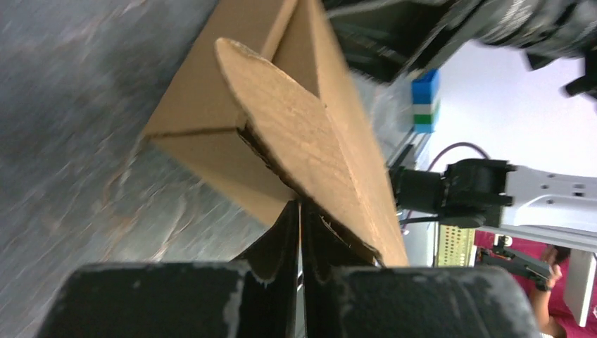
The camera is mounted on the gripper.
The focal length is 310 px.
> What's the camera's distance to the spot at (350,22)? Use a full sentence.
The spot at (350,22) lies at roughly 16.8 centimeters from the camera.
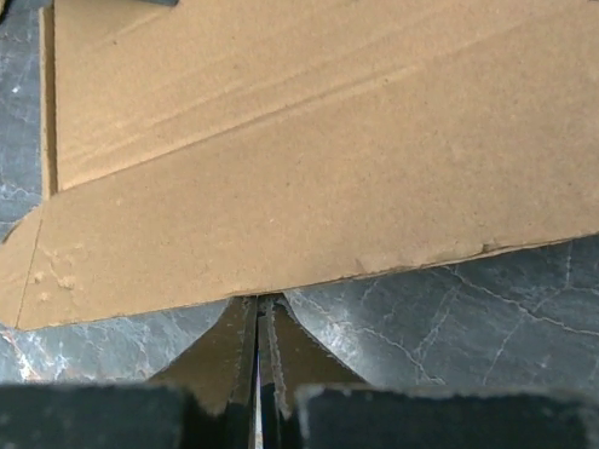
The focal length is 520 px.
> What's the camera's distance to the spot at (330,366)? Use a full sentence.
The spot at (330,366) lies at roughly 8.6 centimeters from the camera.
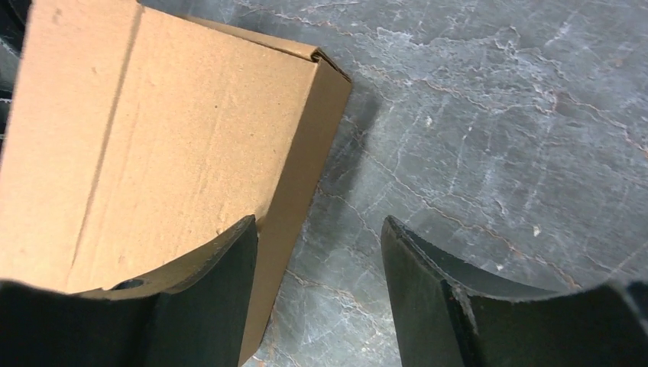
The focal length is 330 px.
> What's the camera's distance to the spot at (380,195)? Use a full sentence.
The spot at (380,195) lies at roughly 18.3 centimeters from the camera.
